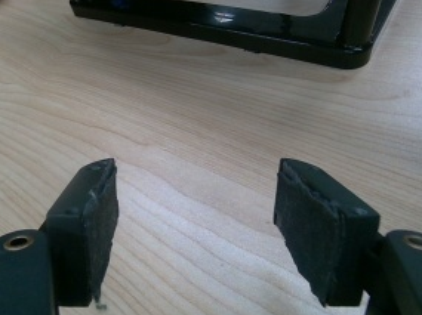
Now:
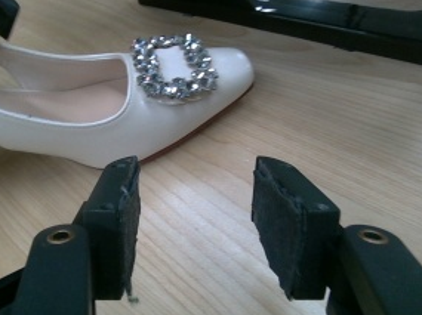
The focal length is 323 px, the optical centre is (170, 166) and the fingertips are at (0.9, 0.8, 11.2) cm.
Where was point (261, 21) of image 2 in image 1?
[184, 29]
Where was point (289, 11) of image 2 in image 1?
[209, 20]
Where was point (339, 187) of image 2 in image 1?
[239, 176]
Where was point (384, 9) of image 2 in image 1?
[285, 15]
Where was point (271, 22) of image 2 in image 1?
[192, 30]
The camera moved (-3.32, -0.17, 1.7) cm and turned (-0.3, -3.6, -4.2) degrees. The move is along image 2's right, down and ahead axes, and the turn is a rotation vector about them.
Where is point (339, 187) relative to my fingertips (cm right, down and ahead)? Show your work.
Match in image 1: (239, 176)
Lens distortion: small
With the camera's turn undone = (239, 176) rotated by (0.3, 3.6, 4.2) degrees = (260, 180)
Parallax in x = 260 − 339 = -79 px
Pixels from centre = 260 − 170 = 90 px
Depth = (focal length × move right − pixels from centre × move ahead) ÷ parallax = (323 × (-3.32) − 90 × 1.7) ÷ (-79) = (-1072.36 − 153) ÷ (-79) = -1225.36 ÷ (-79) = 15.5 cm
Right of the camera = (x − centre x) × depth ÷ focal length = (339 − 170) × 15.5 ÷ 323 = 8.1 cm
Down from the camera = (y − centre y) × depth ÷ focal length = (187 − 166) × 15.5 ÷ 323 = 1.0 cm
From the fingertips = (right, down, depth) − fingertips = (8.1, 1.0, 15.5) − (0.9, 0.8, 11.2) = (7.2, 0.2, 4.3) cm
Would the fingertips close on that exact spot? no
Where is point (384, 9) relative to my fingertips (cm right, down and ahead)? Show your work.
Match in image 1: (285, 15)
Lens distortion: small
With the camera's turn undone = (285, 15) rotated by (0.3, 3.6, 4.2) degrees = (320, 19)
Parallax in x = 320 − 384 = -64 px
Pixels from centre = 320 − 170 = 150 px
Depth = (focal length × move right − pixels from centre × move ahead) ÷ parallax = (323 × (-3.32) − 150 × 1.7) ÷ (-64) = (-1072.36 − 255) ÷ (-64) = -1327.36 ÷ (-64) = 20.7 cm
Right of the camera ≈ 13.9 cm
Down from the camera ≈ -10.2 cm
From the fingertips = (right, down, depth) − fingertips = (13.9, -10.2, 20.7) − (0.9, 0.8, 11.2) = (13.0, -11.0, 9.5) cm
Would the fingertips close on that exact spot? no
